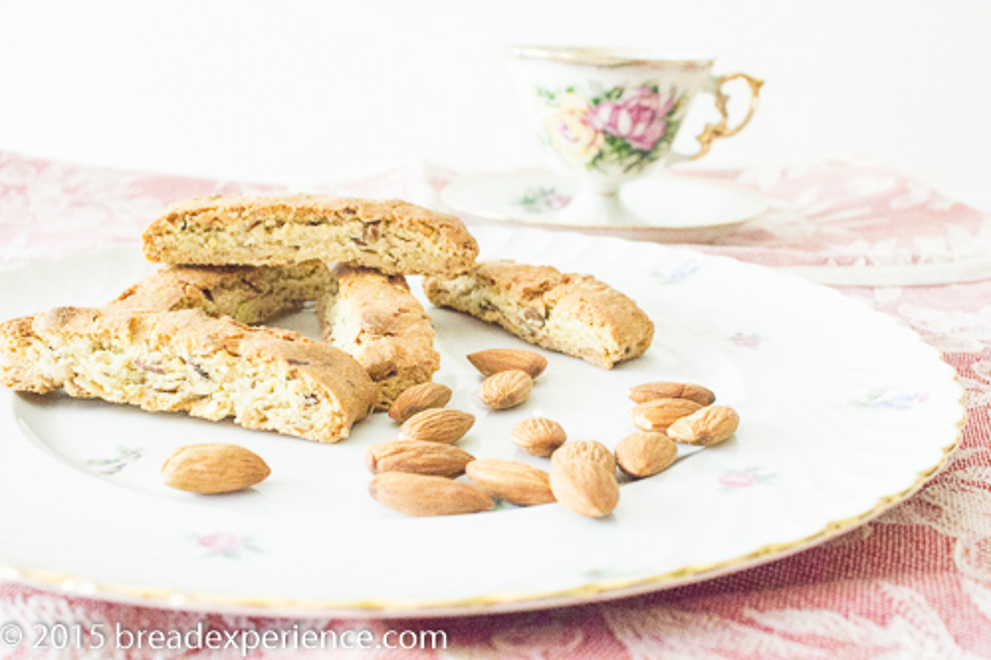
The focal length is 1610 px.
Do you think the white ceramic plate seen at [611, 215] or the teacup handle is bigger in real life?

the white ceramic plate

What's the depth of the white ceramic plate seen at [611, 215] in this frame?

23.4 in

